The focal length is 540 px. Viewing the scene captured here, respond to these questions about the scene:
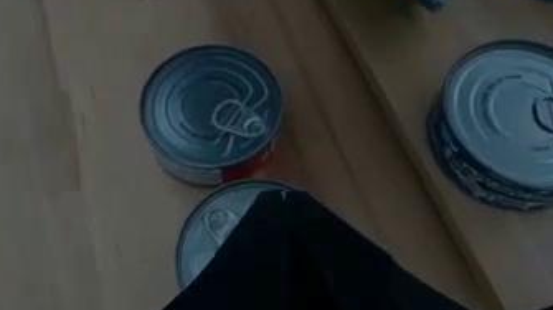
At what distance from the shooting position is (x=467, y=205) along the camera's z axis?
28.5 centimetres

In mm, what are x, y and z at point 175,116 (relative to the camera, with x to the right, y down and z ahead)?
(-61, -23, 317)

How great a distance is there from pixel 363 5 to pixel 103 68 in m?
0.18

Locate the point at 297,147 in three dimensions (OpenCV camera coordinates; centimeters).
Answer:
(1.3, -0.5, 34.5)

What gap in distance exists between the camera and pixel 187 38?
0.38m

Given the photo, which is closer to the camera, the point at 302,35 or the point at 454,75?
the point at 454,75

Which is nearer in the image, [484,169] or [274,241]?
[274,241]

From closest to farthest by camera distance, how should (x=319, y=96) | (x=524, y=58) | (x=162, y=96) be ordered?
(x=524, y=58) → (x=162, y=96) → (x=319, y=96)

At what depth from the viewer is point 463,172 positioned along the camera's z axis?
27.7 cm

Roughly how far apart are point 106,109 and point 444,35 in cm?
22.1

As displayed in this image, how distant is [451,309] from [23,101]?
34.8cm

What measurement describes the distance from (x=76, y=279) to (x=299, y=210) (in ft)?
0.80

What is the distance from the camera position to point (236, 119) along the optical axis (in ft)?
1.04

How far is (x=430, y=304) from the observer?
65 millimetres

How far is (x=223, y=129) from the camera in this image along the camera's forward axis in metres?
0.31

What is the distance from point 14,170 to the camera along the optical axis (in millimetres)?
327

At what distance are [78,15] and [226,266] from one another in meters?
0.36

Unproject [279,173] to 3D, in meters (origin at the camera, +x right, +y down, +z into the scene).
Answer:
(0.001, 0.011, 0.336)

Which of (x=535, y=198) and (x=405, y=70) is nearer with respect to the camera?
(x=535, y=198)

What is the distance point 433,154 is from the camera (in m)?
0.30

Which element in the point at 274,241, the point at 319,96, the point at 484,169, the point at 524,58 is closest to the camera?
the point at 274,241

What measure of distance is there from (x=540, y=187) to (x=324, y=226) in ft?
0.67

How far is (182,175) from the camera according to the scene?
1.045 ft
